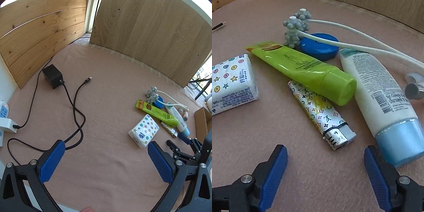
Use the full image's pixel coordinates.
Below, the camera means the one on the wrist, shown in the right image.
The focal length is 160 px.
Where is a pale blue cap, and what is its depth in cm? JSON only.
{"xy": [403, 141], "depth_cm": 10.4}
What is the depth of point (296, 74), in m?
0.141
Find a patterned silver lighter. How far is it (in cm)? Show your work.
Position in the image: (321, 116)
Edge pixels: (310, 119), (330, 103)
Span in pixels = sqrt((330 - 310)^2 + (119 - 103)^2) = 26 px
Physical span: about 2.2 cm
Distance = focal length * physical span / span in pixels = 160 * 2.2 / 26 = 13.5 cm
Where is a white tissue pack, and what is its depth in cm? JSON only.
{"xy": [223, 87], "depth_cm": 12.5}
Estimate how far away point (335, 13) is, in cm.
28.6
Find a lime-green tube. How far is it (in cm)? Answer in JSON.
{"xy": [303, 70], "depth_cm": 14.0}
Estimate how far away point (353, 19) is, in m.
0.272
